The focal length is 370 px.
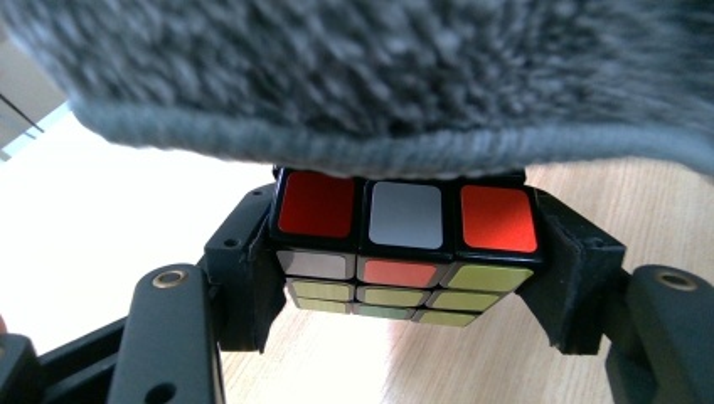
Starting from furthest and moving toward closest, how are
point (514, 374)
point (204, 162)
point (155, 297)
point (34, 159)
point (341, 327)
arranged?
point (34, 159) → point (204, 162) → point (341, 327) → point (514, 374) → point (155, 297)

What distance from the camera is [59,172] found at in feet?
1.15

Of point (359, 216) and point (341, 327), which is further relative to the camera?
point (341, 327)

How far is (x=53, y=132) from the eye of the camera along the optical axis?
41.1 centimetres

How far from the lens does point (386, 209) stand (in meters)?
0.08

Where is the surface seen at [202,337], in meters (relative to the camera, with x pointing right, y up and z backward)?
(-0.023, -0.021, -0.056)

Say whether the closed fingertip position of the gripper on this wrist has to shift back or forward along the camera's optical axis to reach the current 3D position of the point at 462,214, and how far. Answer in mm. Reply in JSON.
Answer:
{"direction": "back", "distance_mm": 29}

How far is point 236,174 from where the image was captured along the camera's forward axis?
0.890ft

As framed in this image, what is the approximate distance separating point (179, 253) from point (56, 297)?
9.4 cm

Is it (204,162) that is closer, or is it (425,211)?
(425,211)

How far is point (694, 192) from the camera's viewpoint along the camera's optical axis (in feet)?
0.56

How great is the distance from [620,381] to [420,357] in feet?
0.34

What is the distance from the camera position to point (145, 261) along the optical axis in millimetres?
243

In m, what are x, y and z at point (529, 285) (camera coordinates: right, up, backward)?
(0.043, -0.021, -0.089)

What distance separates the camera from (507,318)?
0.16m

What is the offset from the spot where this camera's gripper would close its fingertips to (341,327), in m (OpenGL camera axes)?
(-0.017, -0.055, -0.065)

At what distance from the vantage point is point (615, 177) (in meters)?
0.19

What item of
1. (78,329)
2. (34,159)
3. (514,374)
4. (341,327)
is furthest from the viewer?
(34,159)

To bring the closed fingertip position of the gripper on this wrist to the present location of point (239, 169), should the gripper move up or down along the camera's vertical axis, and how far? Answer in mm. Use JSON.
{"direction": "up", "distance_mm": 31}

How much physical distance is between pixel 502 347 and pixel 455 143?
0.12 meters

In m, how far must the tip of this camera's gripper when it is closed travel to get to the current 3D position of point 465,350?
0.08

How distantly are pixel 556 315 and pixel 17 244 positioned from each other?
386 mm

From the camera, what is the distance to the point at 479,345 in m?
0.16

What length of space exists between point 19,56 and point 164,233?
4.596 feet

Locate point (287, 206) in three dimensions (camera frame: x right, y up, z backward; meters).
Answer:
(-0.016, -0.001, -0.084)

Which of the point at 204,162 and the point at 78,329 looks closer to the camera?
the point at 78,329

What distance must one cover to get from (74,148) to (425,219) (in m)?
0.42
